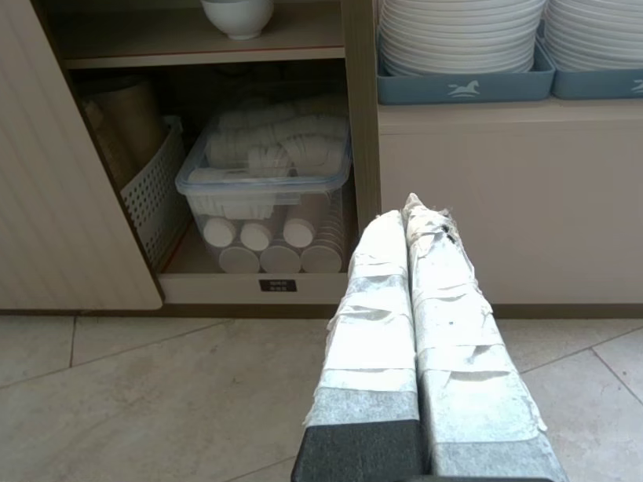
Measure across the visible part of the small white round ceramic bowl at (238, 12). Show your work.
True span ≈ 10.2 cm
Endpoints: (205, 12), (272, 12)
Span in the image = 272 − 205 = 67 px
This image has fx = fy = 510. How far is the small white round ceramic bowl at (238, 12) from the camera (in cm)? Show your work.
Depth = focal length × true span / span in the image = 510 × 10.2 / 67 = 77.6 cm
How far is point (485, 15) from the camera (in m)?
0.691
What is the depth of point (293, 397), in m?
0.876
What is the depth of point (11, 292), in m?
0.984
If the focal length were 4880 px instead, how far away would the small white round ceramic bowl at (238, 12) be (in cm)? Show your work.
Depth = focal length × true span / span in the image = 4880 × 10.2 / 67 = 742.9 cm
